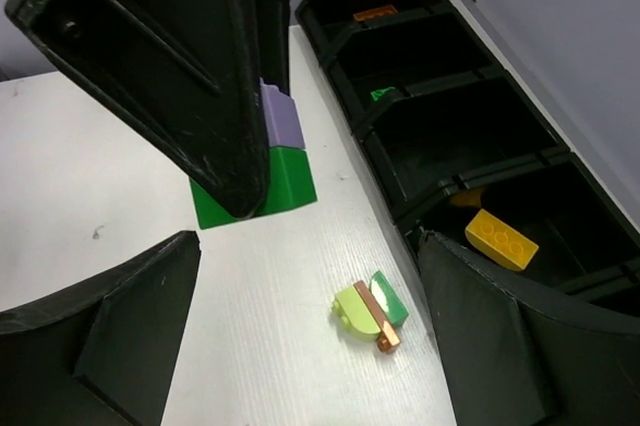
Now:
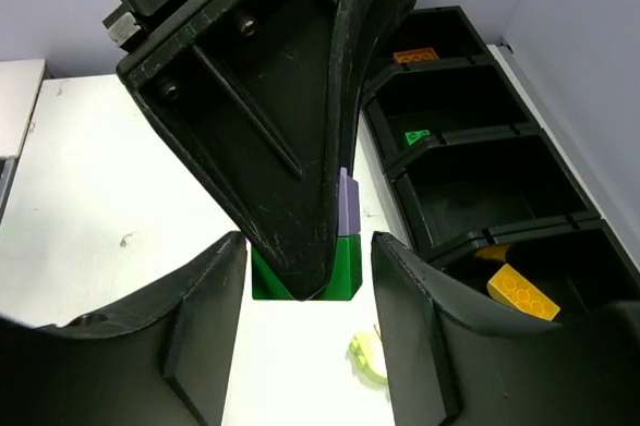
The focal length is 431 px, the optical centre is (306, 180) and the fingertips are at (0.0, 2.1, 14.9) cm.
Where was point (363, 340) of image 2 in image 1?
[344, 300]
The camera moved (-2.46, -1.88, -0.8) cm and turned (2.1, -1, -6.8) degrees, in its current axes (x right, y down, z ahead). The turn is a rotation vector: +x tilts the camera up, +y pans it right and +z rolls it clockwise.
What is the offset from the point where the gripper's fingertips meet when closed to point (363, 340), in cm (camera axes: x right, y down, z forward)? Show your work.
Match in image 1: (344, 300)
Lens distortion: small
With the camera's turn undone = (344, 300) rotated by (-2.1, 1, 6.8) degrees = (336, 322)
Parallax in x = 336 - 363 = -27 px
Pixels from centre = 336 - 306 = 30 px
Depth = (focal length * move right - pixels from centre * move ahead) / parallax = (431 * (-2.46) - 30 * (-0.8)) / (-27) = (-1060.26 - (-24)) / (-27) = -1036.26 / (-27) = 38.4 cm
Right of the camera = (x - centre x) * depth / focal length = (363 - 306) * 38.4 / 431 = 5.1 cm
Down from the camera = (y - centre y) * depth / focal length = (340 - 180) * 38.4 / 431 = 14.3 cm
Offset = (right, down, depth) - fingertips = (5.1, 14.3, 38.4) - (0.0, 2.1, 14.9) = (5.1, 12.2, 23.5) cm
If I closed now, would that point be between the fingertips? no
